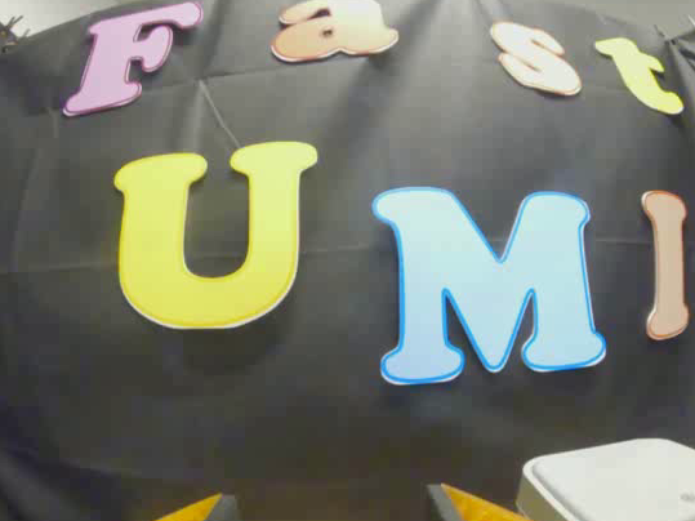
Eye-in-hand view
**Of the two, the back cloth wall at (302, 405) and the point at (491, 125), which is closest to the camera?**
the back cloth wall at (302, 405)

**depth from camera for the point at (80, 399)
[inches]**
21.0 inches

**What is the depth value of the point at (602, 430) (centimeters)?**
54.1 centimeters

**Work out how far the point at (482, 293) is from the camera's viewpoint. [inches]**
22.5 inches

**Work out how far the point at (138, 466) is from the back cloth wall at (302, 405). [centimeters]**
30.8 centimeters

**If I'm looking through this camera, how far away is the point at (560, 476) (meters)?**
0.307 meters

